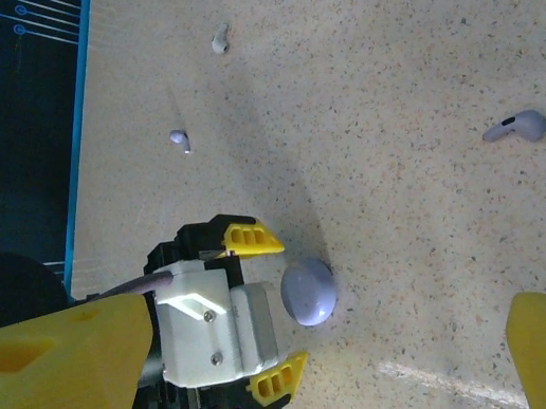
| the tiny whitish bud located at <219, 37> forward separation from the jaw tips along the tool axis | 37 centimeters |
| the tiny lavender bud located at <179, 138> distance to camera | 47 centimeters |
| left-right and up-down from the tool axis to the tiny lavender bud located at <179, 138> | left 16 centimeters; down 12 centimeters |
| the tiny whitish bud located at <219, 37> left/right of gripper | left |
